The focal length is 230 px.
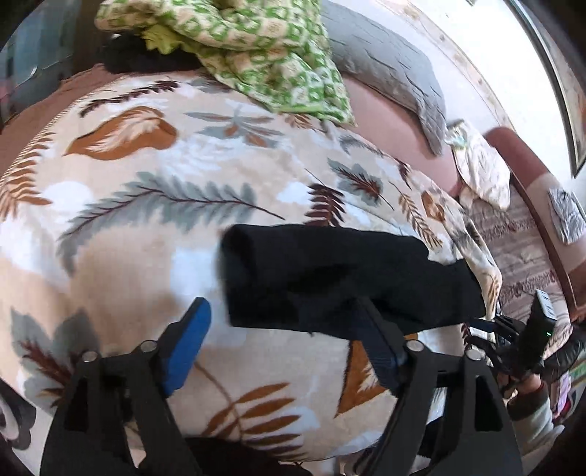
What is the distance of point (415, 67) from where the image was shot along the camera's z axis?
432 mm

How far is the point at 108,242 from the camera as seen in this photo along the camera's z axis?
146mm

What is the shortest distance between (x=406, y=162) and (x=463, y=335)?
59.0 centimetres

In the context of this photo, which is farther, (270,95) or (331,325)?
(270,95)

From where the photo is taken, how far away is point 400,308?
23.9 centimetres

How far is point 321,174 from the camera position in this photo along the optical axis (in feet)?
1.140

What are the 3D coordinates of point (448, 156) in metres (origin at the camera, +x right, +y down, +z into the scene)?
(0.636, -0.318, 0.646)

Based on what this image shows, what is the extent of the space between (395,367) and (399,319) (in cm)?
20.6

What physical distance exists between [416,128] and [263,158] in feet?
2.049

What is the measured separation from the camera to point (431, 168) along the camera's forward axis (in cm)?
66.9

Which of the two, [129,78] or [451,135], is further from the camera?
[451,135]

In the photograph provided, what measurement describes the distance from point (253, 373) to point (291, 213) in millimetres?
176

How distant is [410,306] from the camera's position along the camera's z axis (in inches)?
9.63

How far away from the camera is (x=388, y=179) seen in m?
0.481

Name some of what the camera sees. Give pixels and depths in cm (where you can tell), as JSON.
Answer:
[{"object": "leaf-patterned blanket", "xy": [154, 190], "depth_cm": 18.7}, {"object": "green patterned cloth", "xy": [249, 48], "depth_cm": 31.0}, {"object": "grey pillow", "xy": [396, 73], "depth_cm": 43.6}, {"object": "black pants", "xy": [340, 278]}, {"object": "small pale pillow", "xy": [480, 164]}]

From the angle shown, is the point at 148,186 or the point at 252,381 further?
the point at 148,186

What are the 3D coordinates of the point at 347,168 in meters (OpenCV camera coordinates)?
(0.127, -0.136, 0.407)

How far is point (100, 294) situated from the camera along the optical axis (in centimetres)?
12.4
